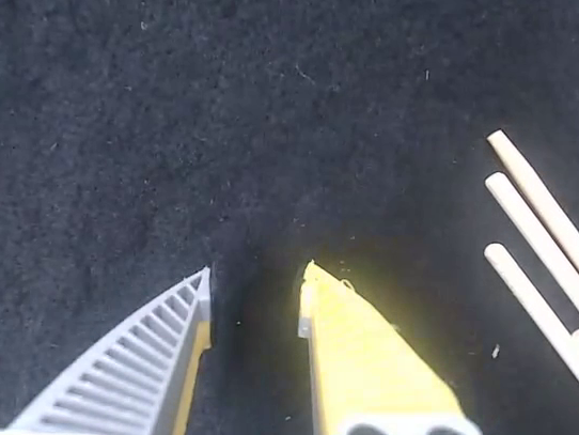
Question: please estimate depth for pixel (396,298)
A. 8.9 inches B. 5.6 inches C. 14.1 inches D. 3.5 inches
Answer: B

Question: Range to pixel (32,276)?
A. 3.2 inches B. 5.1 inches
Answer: B

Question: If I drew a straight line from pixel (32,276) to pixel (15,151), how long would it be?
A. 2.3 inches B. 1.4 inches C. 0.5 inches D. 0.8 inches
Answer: B

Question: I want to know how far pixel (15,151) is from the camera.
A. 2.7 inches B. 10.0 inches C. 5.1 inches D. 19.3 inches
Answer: C

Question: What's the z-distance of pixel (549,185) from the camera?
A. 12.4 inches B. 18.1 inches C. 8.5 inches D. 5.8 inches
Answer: D

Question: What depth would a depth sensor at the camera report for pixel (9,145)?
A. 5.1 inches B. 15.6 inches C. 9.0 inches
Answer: A

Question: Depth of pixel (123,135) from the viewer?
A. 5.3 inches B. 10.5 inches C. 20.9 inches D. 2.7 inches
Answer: A

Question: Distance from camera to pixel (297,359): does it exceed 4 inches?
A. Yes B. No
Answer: A

